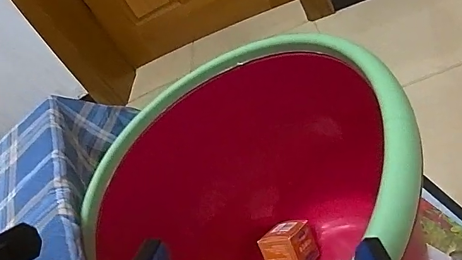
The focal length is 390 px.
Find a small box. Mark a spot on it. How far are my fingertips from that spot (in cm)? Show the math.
Where the fingertips would meet: pixel (262, 254), depth ~ 12.9 cm
Small box: pixel (288, 248), depth ~ 40.1 cm
Forward = object depth - fingertip depth = 40.1 - 12.9 = 27.2 cm
Right of the fingertips ~ 3.0 cm
Down from the fingertips ~ 7.0 cm
Straight-line distance = sqrt(forward**2 + right**2 + down**2) = sqrt(27.2**2 + 3.0**2 + 7.0**2) = 28.2 cm
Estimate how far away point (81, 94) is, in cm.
145.1
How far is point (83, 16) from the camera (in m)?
1.38
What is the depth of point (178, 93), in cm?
32.4
